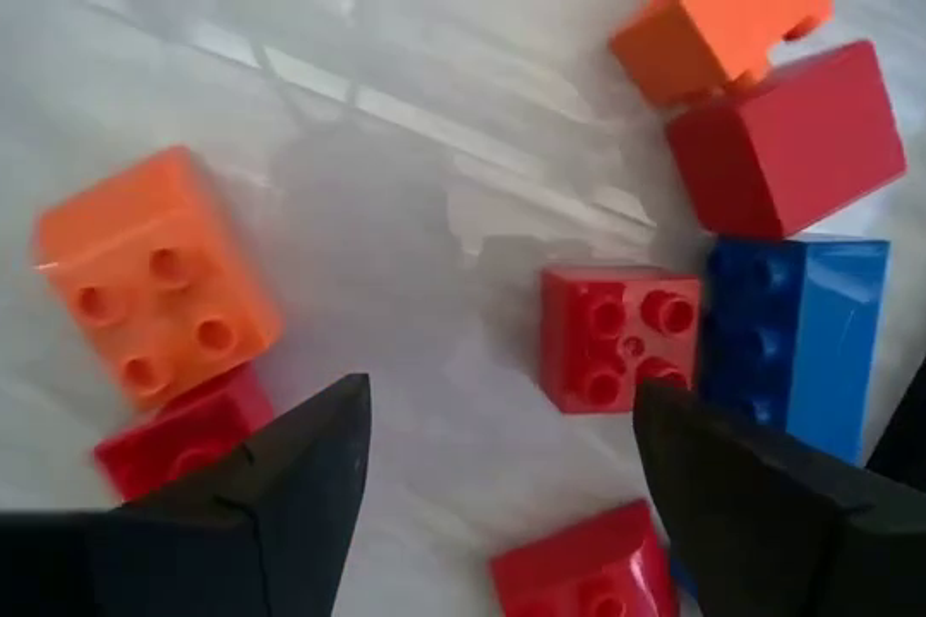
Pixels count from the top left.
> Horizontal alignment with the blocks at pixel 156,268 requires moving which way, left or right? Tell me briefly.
To reach the blocks at pixel 156,268, the hand has to go left.
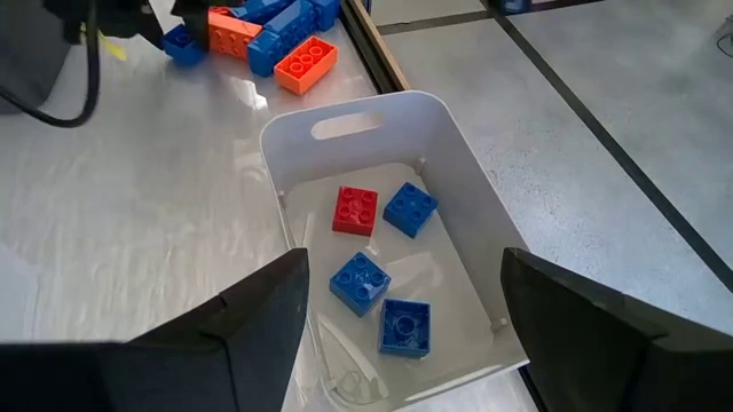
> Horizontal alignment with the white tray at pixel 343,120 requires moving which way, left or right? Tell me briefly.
To reach the white tray at pixel 343,120, the hand has to go left.
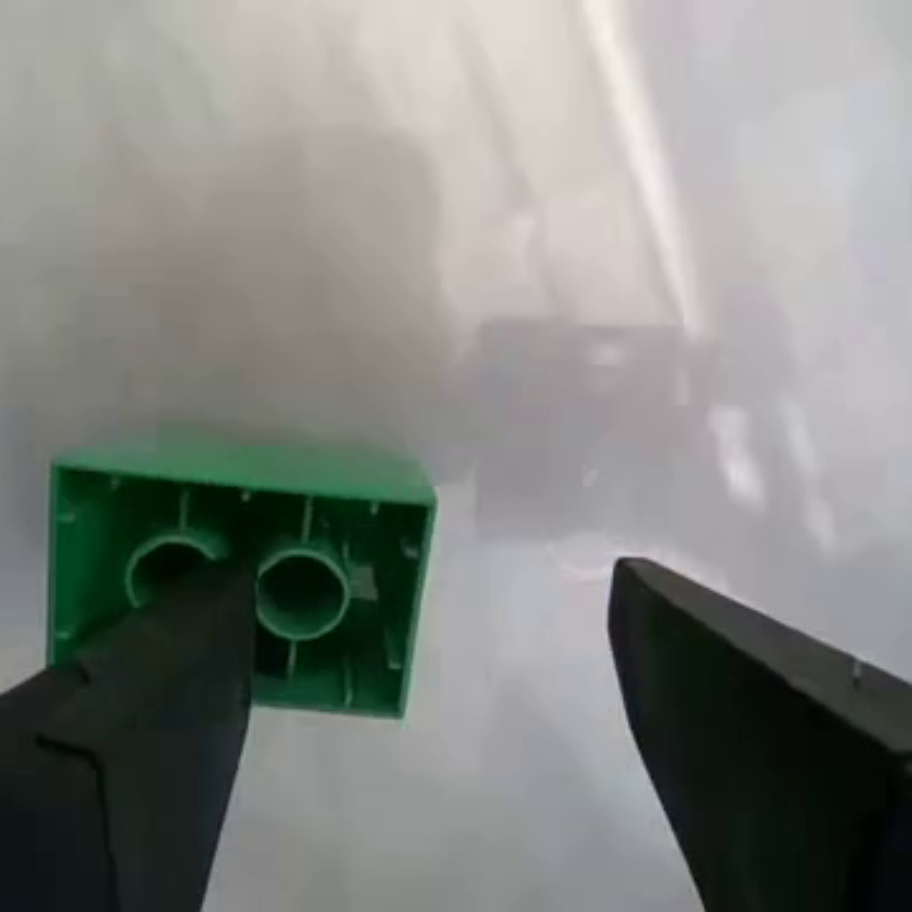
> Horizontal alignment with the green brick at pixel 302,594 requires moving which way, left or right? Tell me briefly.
To reach the green brick at pixel 302,594, the hand has to go left.
